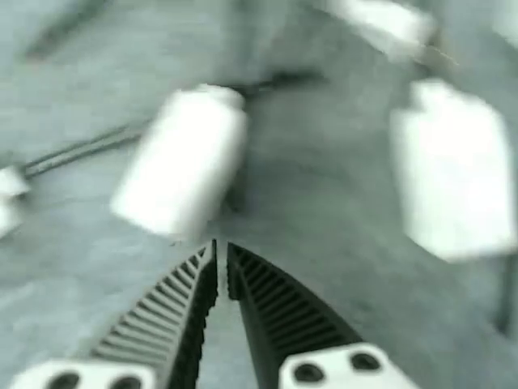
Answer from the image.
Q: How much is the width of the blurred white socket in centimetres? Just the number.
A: 4.0
